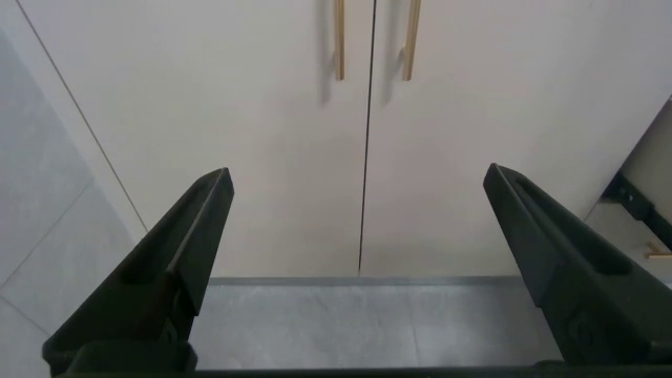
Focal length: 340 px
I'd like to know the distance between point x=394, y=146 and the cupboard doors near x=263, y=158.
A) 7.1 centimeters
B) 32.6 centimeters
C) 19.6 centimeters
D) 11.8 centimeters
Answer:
C)
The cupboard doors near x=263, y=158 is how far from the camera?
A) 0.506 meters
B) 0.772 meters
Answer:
A)
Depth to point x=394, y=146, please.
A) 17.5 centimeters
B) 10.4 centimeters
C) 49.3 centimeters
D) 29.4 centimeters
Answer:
C)
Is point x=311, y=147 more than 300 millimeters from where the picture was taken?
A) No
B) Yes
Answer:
B)
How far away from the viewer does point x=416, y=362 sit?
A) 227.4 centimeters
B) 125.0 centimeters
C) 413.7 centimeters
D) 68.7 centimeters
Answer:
D)
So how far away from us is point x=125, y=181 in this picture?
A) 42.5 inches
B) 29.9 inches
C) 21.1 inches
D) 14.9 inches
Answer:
C)
